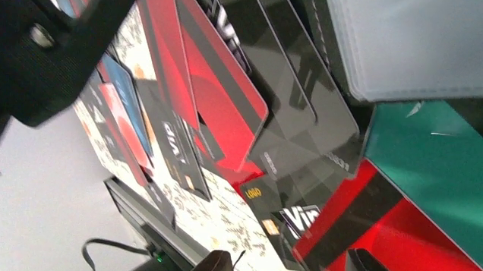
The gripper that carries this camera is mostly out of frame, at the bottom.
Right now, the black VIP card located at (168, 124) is 16.2 cm from the gripper tips.
